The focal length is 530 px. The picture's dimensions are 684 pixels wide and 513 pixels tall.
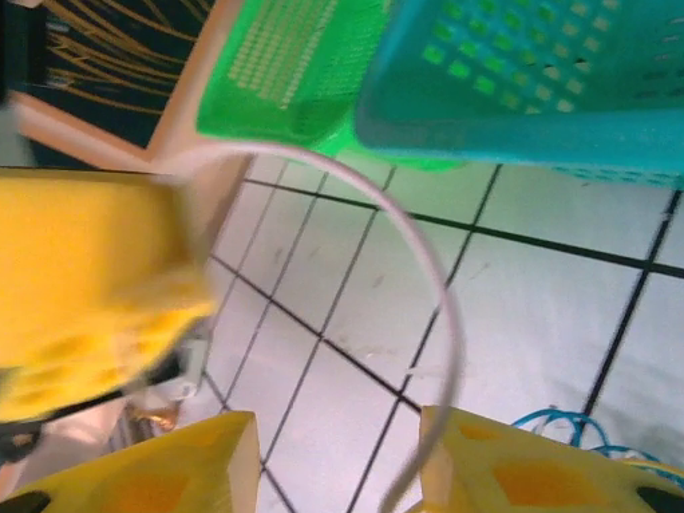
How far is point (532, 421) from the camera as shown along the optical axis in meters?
0.225

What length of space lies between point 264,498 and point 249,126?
1.146 ft

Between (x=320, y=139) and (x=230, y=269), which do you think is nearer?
(x=320, y=139)

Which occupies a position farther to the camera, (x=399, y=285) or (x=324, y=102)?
(x=324, y=102)

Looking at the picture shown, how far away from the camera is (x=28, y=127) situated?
59.1cm

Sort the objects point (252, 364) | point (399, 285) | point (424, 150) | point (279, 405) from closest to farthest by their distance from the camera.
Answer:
point (424, 150) < point (399, 285) < point (279, 405) < point (252, 364)

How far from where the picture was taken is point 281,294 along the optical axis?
0.452m

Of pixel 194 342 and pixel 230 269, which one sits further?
pixel 230 269

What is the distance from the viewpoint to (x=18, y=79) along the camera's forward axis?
6.01 inches

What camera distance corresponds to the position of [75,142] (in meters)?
0.616

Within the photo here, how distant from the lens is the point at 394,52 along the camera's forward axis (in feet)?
0.707

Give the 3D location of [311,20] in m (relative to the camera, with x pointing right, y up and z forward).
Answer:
(-0.033, 0.251, 0.555)

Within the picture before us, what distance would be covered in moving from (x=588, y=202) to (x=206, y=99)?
1.337 feet

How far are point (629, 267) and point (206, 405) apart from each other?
15.42 inches

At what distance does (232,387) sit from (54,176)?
1.306 ft

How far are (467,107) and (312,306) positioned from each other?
21.8 centimetres

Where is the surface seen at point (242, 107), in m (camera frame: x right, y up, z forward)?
(-0.103, 0.154, 0.541)

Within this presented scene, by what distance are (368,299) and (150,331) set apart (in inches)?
9.85

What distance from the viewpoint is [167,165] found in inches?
26.43

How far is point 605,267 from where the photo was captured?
0.733 ft

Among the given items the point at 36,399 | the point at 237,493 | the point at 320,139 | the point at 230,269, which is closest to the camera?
the point at 237,493

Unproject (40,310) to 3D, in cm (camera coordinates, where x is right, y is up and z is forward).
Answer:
(-4.9, -0.9, 8.4)

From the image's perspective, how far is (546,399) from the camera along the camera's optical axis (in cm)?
22.3
